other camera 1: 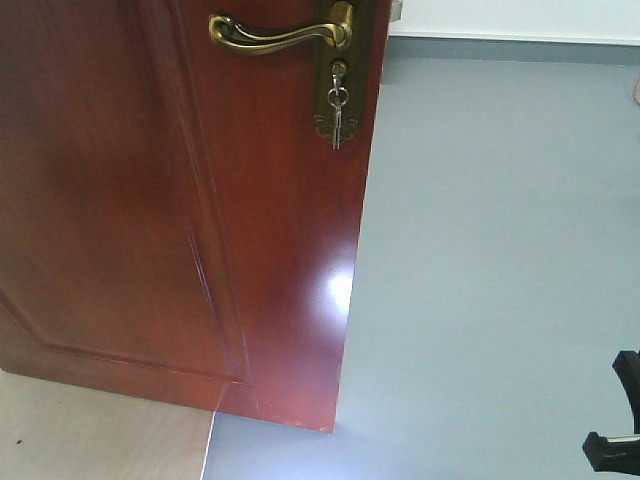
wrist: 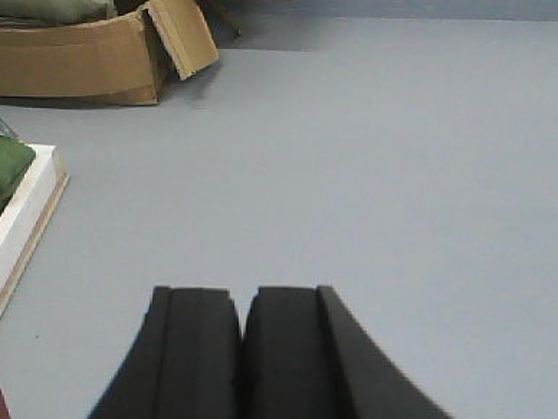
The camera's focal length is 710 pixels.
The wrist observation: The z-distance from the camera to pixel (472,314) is 1.32 m.
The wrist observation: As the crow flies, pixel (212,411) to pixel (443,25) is 2.24 m.
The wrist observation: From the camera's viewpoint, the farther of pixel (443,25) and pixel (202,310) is pixel (443,25).
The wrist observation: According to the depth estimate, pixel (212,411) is 0.10 m from the camera.
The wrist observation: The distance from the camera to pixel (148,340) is 0.11 m.
